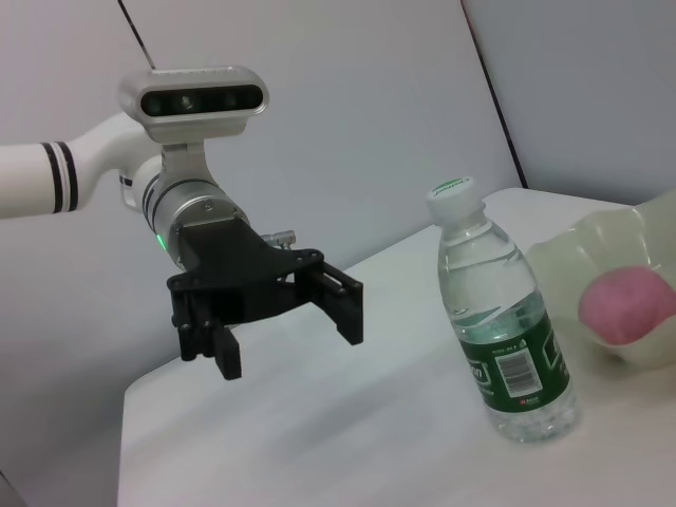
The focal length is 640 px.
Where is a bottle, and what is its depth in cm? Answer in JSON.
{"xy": [493, 303], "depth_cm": 38.7}
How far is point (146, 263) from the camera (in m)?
0.81
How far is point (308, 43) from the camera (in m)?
0.81
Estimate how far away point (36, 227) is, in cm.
76.3
